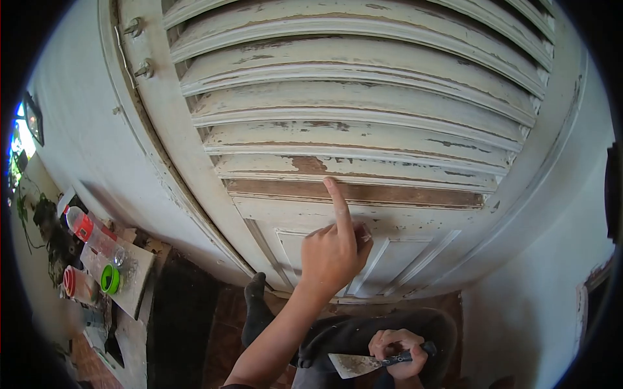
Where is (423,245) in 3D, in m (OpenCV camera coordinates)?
(0.242, 0.119, 0.393)

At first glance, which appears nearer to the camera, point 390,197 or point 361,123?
point 361,123

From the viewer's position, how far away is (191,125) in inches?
8.14

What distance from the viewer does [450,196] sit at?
0.261 metres

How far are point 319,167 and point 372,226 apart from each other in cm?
15.9

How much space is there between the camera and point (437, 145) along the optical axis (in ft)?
0.659

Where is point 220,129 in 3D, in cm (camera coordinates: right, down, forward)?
(-12.2, -8.0, 22.5)

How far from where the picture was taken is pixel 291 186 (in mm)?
286

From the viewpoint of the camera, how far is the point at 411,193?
269 millimetres

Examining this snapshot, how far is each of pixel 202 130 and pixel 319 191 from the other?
0.601ft

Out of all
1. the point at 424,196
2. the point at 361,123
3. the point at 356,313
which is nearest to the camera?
the point at 361,123

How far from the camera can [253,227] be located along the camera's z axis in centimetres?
39.8

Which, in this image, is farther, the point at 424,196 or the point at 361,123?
the point at 424,196

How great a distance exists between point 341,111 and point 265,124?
0.304ft

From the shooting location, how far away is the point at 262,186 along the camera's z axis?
0.285m

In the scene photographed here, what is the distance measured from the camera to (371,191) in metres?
0.274

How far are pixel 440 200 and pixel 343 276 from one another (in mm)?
187

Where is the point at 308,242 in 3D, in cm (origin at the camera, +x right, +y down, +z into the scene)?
(-1.0, 7.1, 27.9)

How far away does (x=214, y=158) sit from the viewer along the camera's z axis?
0.254m

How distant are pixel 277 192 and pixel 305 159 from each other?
0.238ft

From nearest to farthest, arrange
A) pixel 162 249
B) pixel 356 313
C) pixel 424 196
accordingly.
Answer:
pixel 424 196
pixel 162 249
pixel 356 313

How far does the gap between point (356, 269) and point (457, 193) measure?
199 mm
